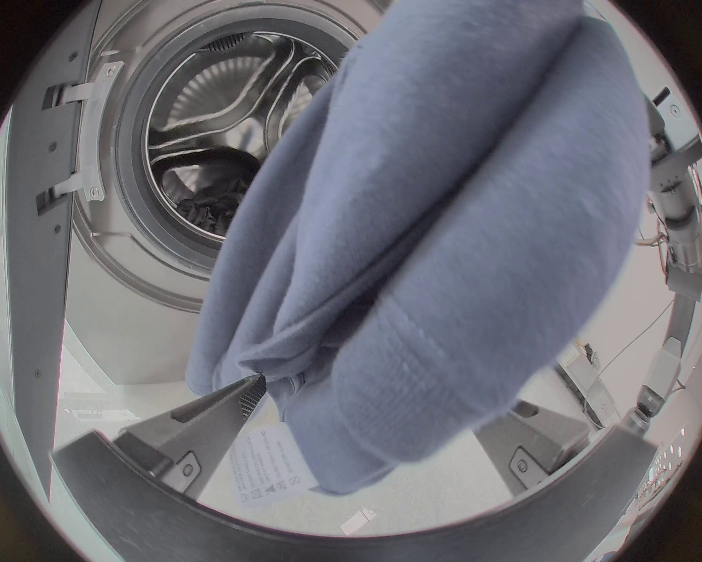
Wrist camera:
Camera distance of point [245, 146] (mm)? No need to be exact. Return JSON. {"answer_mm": 331}
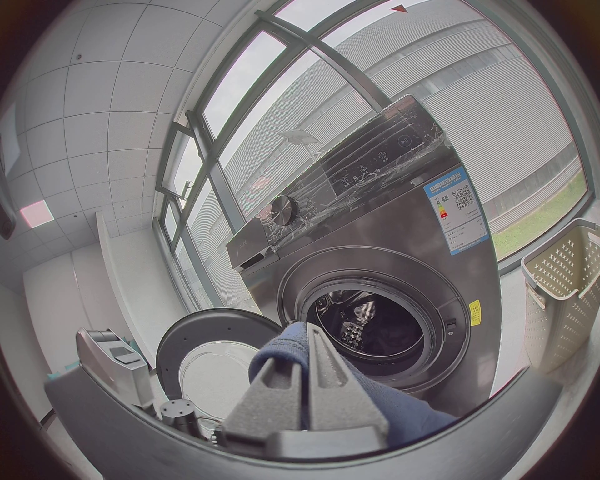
Camera distance of point [338, 210] (mm)? No need to be exact. Return JSON. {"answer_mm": 258}
